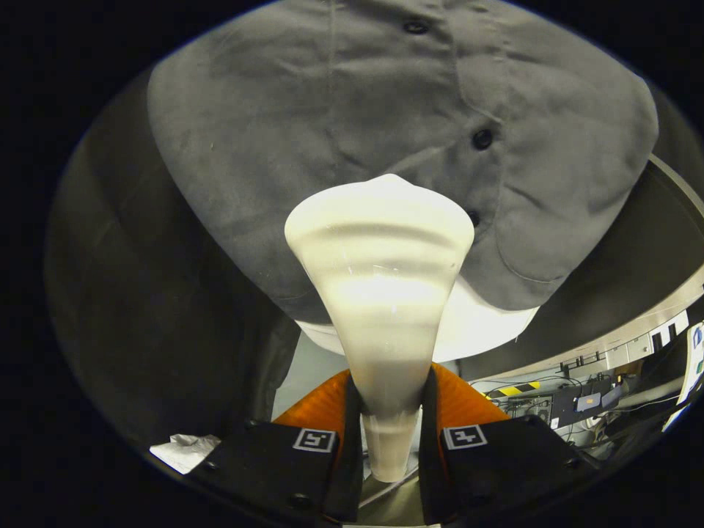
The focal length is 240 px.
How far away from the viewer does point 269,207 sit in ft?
0.531

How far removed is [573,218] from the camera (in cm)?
12.4

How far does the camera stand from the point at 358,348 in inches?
4.45

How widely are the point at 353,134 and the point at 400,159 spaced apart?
0.106 ft

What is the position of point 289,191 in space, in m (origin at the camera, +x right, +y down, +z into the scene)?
(-0.043, -0.056, 0.152)

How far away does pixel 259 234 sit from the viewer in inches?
7.07

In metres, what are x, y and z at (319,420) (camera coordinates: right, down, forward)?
(-0.017, 0.074, 0.079)

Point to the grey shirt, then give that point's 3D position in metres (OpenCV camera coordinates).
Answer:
(370, 117), at (0.006, -0.092, 0.109)

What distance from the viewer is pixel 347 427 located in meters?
0.074

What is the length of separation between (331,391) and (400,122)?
0.166 meters

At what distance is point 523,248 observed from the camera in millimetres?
158

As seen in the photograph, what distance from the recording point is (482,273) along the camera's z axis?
189 mm

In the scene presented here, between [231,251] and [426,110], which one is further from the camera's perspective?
[231,251]

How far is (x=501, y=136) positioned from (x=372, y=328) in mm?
140

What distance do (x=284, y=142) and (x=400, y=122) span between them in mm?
68

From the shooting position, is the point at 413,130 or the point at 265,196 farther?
the point at 265,196

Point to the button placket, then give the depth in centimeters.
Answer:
(482, 139), 10.6 centimeters

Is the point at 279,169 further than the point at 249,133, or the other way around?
the point at 279,169

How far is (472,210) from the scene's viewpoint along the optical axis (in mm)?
141
